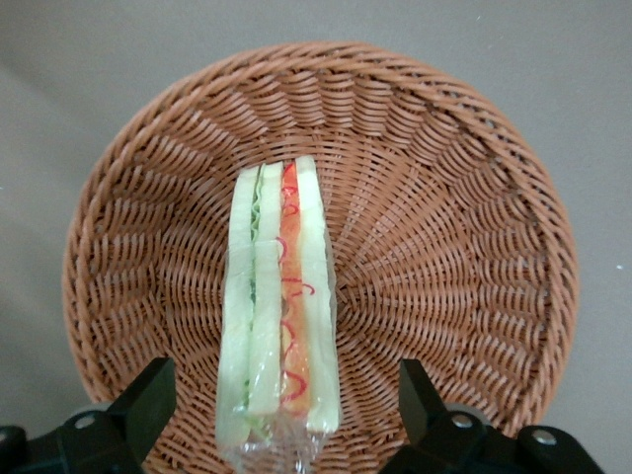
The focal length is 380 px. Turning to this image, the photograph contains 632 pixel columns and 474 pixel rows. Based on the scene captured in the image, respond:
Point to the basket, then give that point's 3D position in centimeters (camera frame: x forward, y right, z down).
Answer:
(475, 227), at (24.6, 10.1, -0.9)

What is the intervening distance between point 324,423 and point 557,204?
0.164 m

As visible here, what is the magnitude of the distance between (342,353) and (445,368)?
0.073 metres

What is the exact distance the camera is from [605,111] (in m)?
0.249

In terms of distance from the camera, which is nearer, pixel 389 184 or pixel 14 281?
pixel 389 184

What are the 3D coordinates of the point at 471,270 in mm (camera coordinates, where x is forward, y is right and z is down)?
(256, 102, 19)

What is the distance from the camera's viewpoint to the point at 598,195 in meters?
0.258

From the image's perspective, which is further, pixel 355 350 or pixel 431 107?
pixel 355 350

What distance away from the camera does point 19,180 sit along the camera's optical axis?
0.263m

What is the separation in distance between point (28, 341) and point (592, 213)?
0.415 meters

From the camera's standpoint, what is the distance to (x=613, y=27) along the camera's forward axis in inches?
9.47

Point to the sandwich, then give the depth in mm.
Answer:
[276,317], 168 mm

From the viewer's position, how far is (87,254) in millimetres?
215

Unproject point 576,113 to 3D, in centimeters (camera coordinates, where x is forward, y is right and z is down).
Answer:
(24.9, 16.9, -8.5)

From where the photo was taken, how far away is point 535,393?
8.60 inches

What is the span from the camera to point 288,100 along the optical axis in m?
0.218

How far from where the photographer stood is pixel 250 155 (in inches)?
9.65

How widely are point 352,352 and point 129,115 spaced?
22.0cm

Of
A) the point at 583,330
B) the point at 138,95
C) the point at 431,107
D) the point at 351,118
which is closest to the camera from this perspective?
the point at 431,107
